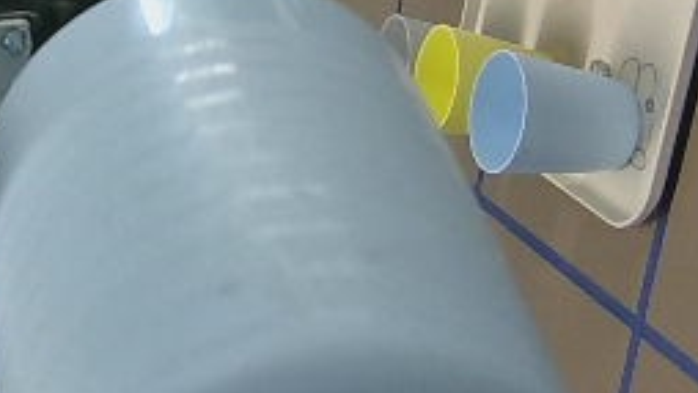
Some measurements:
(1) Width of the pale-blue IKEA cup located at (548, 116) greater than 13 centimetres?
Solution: No
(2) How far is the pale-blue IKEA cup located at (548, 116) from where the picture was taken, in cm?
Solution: 74.9 centimetres
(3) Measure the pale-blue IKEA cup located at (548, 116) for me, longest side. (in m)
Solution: 0.102 metres
